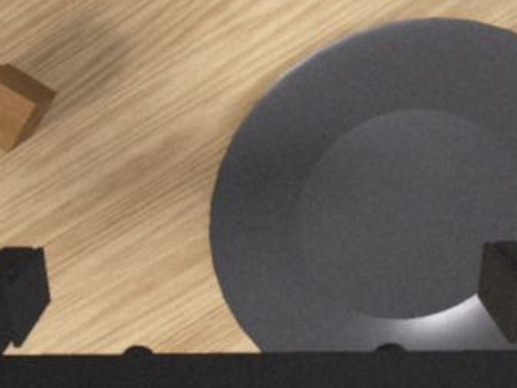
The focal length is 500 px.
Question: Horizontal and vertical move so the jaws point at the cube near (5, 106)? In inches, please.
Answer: Slide 4.2 inches left and 0.7 inches up.

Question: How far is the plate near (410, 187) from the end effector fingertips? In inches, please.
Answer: The gap is 5.7 inches.

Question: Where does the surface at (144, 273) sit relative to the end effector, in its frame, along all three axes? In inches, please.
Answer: Looks like 2.4 inches left, 3.1 inches down and 4.8 inches forward.

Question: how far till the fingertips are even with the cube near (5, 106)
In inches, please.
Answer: 3.8 inches or so.

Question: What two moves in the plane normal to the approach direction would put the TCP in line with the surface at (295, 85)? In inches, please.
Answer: You'd go 0.6 inches right and 0.9 inches up.

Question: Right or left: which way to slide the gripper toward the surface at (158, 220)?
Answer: For the surface at (158, 220), it's left.

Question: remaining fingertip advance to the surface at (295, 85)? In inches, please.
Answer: 4.4 inches along the approach axis.

